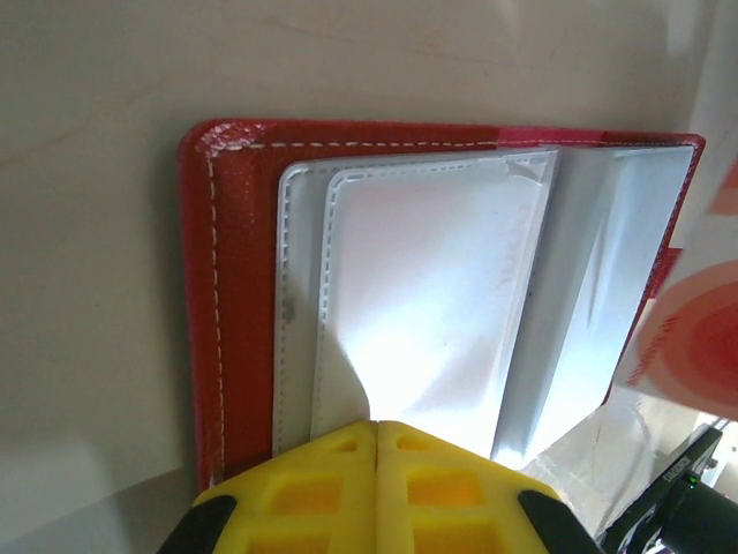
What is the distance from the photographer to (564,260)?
10.9cm

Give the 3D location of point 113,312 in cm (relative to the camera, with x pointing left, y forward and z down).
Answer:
(3.4, 6.0, 0.5)

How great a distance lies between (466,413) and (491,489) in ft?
0.167

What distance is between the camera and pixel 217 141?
0.055 m

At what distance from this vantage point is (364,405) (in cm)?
8.8

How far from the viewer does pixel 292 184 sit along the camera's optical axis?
0.062 metres

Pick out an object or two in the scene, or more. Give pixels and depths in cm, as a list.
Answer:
- card holder (236,290): 6.4 cm

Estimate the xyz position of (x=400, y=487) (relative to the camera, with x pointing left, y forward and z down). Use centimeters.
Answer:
(-0.5, 6.6, 3.1)

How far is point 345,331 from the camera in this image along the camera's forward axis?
7.7 cm

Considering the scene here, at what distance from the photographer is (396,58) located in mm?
72

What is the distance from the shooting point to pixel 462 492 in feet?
0.234

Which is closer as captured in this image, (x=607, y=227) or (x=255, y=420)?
(x=255, y=420)

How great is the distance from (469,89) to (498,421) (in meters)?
0.094

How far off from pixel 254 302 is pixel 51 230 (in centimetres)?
2.6

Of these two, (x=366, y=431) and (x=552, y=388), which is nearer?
(x=366, y=431)

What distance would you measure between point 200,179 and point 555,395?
0.115 meters

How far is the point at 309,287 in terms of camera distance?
0.230 feet

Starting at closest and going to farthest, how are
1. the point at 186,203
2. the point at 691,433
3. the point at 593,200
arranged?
the point at 186,203 < the point at 593,200 < the point at 691,433
